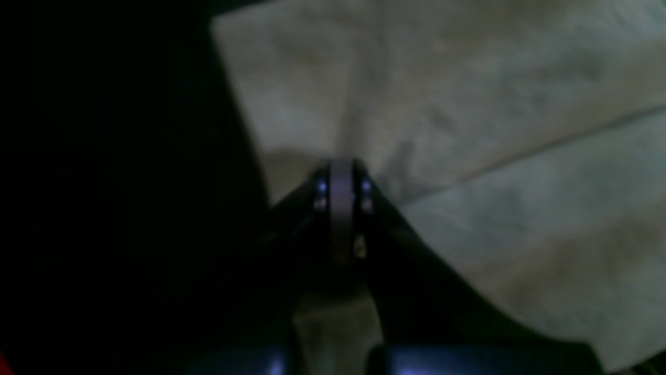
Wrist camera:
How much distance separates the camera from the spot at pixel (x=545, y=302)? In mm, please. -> 126 millimetres
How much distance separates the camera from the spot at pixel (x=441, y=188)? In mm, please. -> 120 millimetres
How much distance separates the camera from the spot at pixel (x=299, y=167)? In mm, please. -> 116 millimetres
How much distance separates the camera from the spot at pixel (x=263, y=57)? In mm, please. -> 114 millimetres
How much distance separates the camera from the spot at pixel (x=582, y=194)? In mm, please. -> 120 millimetres
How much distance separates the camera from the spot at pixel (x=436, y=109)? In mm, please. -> 119 millimetres
